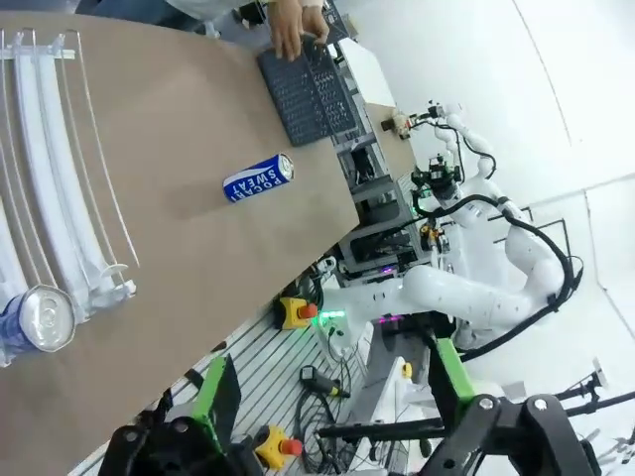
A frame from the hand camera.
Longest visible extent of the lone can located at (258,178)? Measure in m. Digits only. 0.141
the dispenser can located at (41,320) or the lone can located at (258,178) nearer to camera dispenser can
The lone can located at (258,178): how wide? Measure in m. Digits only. 0.048
